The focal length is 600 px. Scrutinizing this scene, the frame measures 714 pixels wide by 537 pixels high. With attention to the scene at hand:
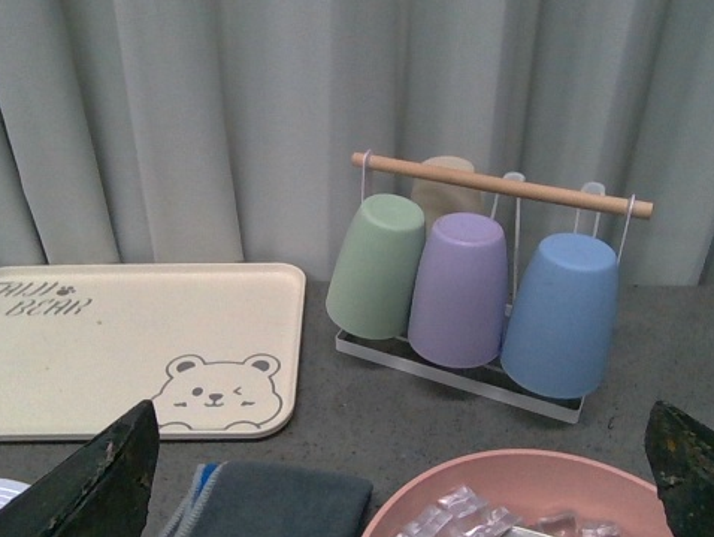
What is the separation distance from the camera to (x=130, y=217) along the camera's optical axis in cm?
67.9

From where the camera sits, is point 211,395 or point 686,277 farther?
point 686,277

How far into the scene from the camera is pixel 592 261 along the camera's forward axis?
0.407 m

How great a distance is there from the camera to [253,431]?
0.471 metres

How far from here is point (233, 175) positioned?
65.7 cm

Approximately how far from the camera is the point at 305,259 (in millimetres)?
694

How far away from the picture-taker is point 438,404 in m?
0.515

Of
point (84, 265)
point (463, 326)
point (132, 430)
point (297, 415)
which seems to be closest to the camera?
point (132, 430)

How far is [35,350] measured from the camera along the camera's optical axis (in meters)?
0.573

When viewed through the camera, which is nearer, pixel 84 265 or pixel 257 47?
pixel 257 47

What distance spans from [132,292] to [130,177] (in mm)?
129

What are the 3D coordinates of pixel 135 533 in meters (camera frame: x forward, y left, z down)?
(0.089, 0.034, 0.041)

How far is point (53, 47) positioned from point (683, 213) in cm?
67.2

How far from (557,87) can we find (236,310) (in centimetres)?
40.9

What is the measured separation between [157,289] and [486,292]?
395mm

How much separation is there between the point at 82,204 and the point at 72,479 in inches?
25.15

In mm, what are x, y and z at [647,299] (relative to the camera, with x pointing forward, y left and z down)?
(669, -324, 35)

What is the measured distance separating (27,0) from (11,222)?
9.92 inches

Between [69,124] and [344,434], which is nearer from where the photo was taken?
[344,434]

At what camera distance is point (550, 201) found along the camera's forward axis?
1.611 feet

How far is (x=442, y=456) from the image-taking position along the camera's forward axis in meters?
0.463

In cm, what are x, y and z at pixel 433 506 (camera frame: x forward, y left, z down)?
(32.3, -4.2, 13.0)

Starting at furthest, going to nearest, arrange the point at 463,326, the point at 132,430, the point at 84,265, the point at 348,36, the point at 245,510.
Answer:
the point at 84,265, the point at 348,36, the point at 463,326, the point at 245,510, the point at 132,430
